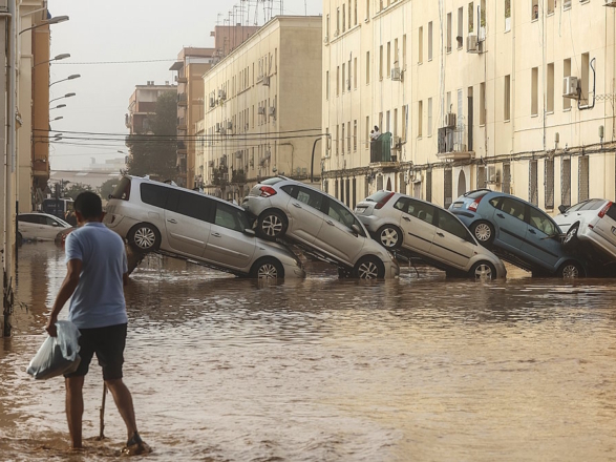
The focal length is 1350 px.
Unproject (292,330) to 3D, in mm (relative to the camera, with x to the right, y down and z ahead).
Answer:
(-206, 1298, 17732)

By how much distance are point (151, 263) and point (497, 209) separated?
12.7 metres

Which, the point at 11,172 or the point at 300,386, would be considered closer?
the point at 300,386

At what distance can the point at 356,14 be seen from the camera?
7477 centimetres

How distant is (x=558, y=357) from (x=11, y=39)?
7507 mm

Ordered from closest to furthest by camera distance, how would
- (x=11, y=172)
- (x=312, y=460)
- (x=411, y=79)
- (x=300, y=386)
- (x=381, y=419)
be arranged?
(x=312, y=460)
(x=381, y=419)
(x=300, y=386)
(x=11, y=172)
(x=411, y=79)

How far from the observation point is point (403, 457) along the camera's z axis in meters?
8.72

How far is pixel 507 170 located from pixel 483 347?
113 ft

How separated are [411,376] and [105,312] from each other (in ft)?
15.5

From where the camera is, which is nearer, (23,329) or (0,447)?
(0,447)

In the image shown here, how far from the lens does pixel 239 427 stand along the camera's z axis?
990 cm

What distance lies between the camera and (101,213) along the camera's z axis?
907cm

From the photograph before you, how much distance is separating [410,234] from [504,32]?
21.2 m

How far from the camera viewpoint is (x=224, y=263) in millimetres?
28452

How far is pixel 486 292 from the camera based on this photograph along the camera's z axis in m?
26.5

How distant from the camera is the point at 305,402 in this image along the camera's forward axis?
1115cm

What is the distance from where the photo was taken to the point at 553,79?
45.1 m

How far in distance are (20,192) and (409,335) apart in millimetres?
56703

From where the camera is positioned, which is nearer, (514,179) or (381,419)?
(381,419)

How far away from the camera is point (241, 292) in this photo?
25.3 meters

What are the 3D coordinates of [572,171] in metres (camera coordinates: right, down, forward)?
(8.42, -1.89, 42.87)

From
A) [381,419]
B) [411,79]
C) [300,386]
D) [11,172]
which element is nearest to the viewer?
[381,419]

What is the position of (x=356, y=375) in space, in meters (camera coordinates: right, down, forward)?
(0.46, 1.38, 12.97)
